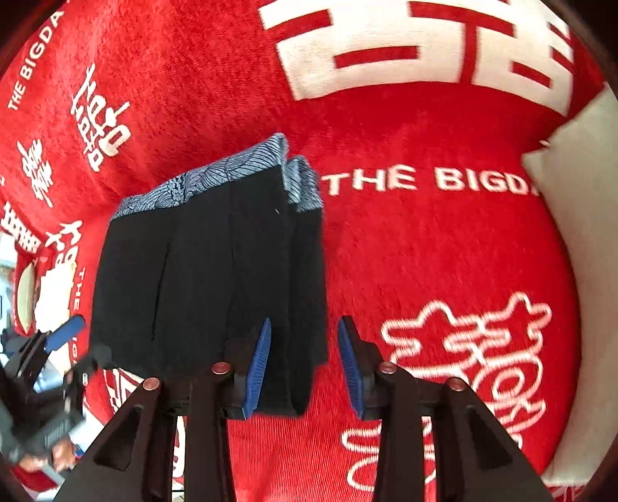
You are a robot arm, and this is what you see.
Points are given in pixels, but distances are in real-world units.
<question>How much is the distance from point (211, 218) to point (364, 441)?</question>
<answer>210 mm</answer>
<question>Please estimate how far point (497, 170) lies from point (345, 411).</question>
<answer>270 mm</answer>
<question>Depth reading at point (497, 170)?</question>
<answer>170 mm</answer>
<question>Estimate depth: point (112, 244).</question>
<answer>202 mm</answer>
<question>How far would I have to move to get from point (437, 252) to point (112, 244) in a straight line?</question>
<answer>325 mm</answer>
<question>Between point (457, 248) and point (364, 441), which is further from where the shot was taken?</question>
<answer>Point (457, 248)</answer>
